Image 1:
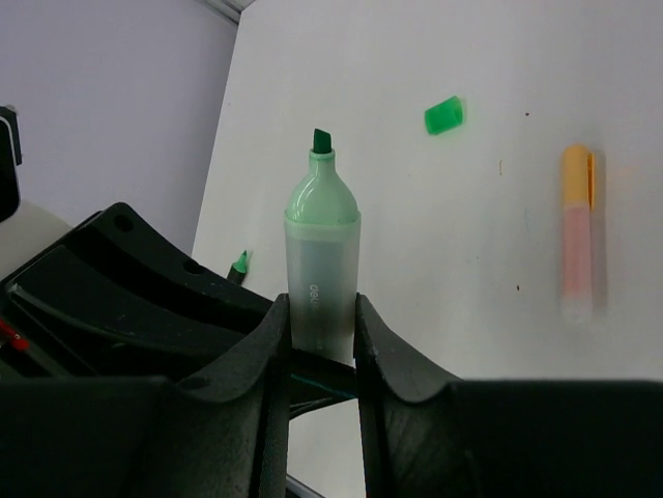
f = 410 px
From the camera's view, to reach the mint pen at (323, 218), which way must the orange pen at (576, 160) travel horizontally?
left
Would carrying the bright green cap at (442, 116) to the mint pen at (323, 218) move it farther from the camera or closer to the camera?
closer
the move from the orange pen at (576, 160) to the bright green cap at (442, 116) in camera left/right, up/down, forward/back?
0.062 meters left, then 0.059 meters up, then 0.094 meters forward
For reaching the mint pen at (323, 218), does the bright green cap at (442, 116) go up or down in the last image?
down
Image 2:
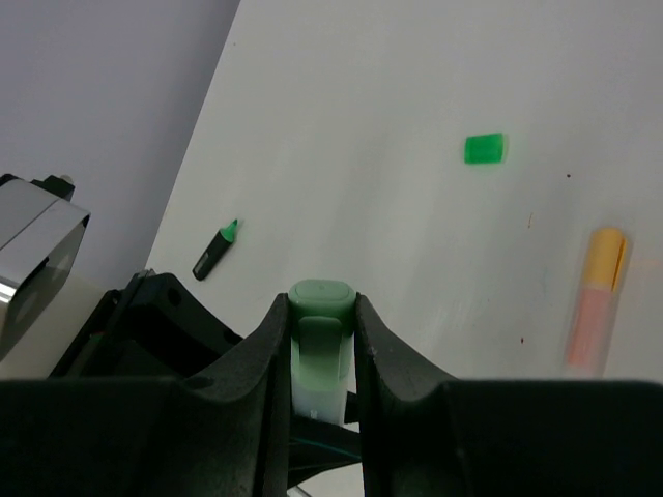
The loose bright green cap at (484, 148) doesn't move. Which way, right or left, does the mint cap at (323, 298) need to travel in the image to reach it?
right
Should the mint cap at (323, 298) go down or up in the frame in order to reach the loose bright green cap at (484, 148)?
up
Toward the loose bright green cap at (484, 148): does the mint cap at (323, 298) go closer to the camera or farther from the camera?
farther
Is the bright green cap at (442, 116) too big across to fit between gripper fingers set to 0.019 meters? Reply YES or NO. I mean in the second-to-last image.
YES
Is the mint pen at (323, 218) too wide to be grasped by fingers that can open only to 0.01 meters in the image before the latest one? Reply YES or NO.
YES
